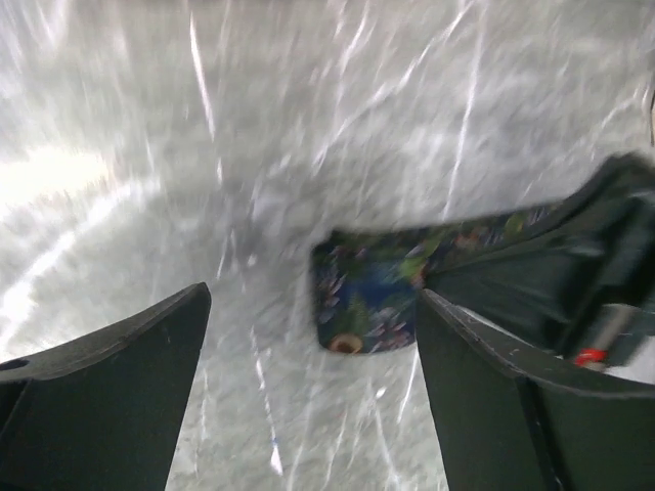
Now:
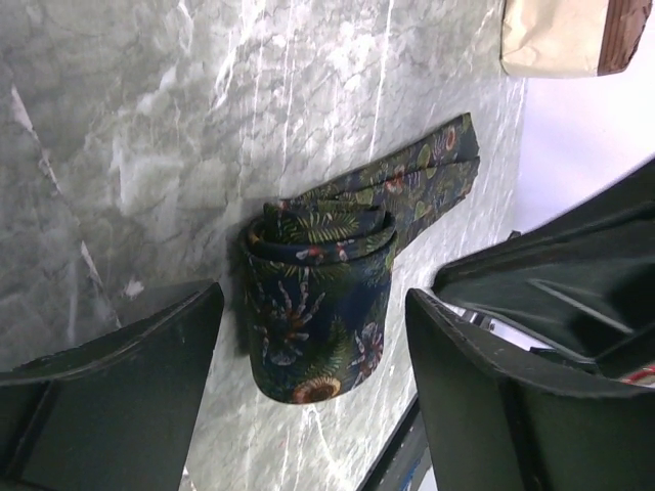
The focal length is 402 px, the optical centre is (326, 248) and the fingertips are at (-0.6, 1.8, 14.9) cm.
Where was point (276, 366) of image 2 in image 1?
[321, 323]
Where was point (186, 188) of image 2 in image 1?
[289, 215]
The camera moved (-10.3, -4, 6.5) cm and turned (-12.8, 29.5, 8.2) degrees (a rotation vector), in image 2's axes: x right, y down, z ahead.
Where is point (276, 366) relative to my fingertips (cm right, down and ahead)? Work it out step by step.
In image 1: (321, 323)
Lens distortion: small
Without the rotation = (321, 323) rotated by (12.8, -29.5, -8.2) degrees = (100, 251)
Parallax in x = 100 - 276 = -176 px
Pixels from centre = 100 - 326 = -226 px
Depth = (focal length · move right - pixels from centre · move ahead) / parallax = (402 · (-10.3) - (-226) · 6.5) / (-176) = (-4140.6 - (-1469)) / (-176) = -2671.6 / (-176) = 15.2 cm
Right of the camera = (x - centre x) · depth / focal length = (276 - 326) · 15.2 / 402 = -1.9 cm
Down from the camera = (y - centre y) · depth / focal length = (366 - 248) · 15.2 / 402 = 4.5 cm
Offset = (right, down, depth) - fingertips = (-1.9, 4.5, 15.2) - (-0.6, 1.8, 14.9) = (-1.3, 2.7, 0.3) cm
Would closing now pinch that exact spot? no
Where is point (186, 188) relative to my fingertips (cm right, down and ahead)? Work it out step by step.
In image 1: (289, 215)
Lens distortion: small
Without the rotation = (289, 215) rotated by (12.8, -29.5, -8.2) degrees = (24, 126)
Parallax in x = 24 - 186 = -162 px
Pixels from centre = 24 - 326 = -302 px
Depth = (focal length · move right - pixels from centre · move ahead) / parallax = (402 · (-10.3) - (-302) · 6.5) / (-162) = (-4140.6 - (-1963)) / (-162) = -2177.6 / (-162) = 13.4 cm
Right of the camera = (x - centre x) · depth / focal length = (186 - 326) · 13.4 / 402 = -4.7 cm
Down from the camera = (y - centre y) · depth / focal length = (188 - 248) · 13.4 / 402 = -2.0 cm
Offset = (right, down, depth) - fingertips = (-4.7, -2.0, 13.4) - (-0.6, 1.8, 14.9) = (-4.1, -3.8, -1.5) cm
Would closing now pinch that exact spot? no
